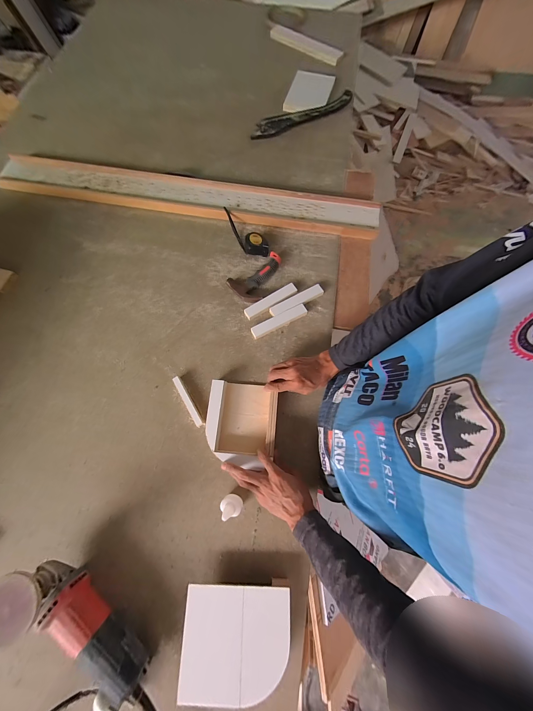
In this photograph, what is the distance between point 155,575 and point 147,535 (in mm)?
67

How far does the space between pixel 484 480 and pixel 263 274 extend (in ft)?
1.872

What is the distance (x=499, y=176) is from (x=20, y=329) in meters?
2.660

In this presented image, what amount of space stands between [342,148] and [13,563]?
1414 millimetres

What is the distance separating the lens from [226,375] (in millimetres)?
571

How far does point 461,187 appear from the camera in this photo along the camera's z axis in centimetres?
164.4

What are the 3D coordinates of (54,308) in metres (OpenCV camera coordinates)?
(-0.539, -0.119, 0.610)

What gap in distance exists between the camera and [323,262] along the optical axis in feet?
2.203

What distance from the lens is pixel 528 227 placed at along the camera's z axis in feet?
0.872

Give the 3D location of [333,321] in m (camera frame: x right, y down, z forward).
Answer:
(0.173, -0.088, 0.617)

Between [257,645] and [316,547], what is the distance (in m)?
0.197

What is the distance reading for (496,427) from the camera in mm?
198

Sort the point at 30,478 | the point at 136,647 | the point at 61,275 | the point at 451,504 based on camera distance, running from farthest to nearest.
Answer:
1. the point at 61,275
2. the point at 30,478
3. the point at 136,647
4. the point at 451,504

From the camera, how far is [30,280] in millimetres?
632

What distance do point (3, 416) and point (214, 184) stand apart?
2.630 ft

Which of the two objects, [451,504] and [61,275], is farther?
[61,275]

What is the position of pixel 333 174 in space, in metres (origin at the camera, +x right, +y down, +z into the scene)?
(0.214, -0.578, 0.765)

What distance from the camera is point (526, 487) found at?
0.174 metres

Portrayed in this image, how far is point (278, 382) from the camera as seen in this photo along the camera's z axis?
0.527 metres

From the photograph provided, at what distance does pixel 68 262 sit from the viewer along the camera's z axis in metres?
0.655

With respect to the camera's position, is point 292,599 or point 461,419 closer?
point 461,419

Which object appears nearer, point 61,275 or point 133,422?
point 133,422

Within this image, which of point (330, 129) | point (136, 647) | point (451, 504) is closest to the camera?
point (451, 504)
